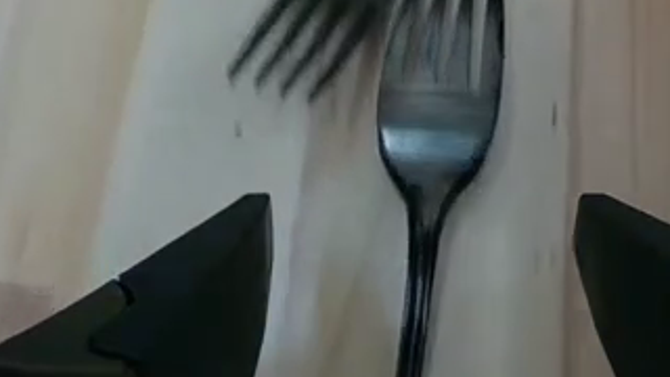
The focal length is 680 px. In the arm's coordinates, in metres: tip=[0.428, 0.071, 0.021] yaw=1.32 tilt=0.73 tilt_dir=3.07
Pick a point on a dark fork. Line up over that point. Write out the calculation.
Dark fork: pixel (430, 145)
Spot straight below the gripper: (434, 247)
Error right in the image ≈ 0.000 m
Error up in the image ≈ 0.020 m
Image right, in the arm's axes = (cos(yaw), sin(yaw)) = (cos(1.32), sin(1.32)) = (0.248, 0.969)
Image up, in the arm's axes = (-sin(yaw), cos(yaw)) = (-0.969, 0.248)
Move = error right × image right + error up × image up = 0.000 × (0.248, 0.969) + 0.020 × (-0.969, 0.248) = (-0.019, 0.005) m
New position = tip + move = (0.428, 0.071) + (-0.019, 0.005) = (0.409, 0.076) m
Distance to move = √((-0.019)² + 0.005²) = 0.01965 m
Lined up already (within 0.02 m)? 0.01965 < 0.02, so yes
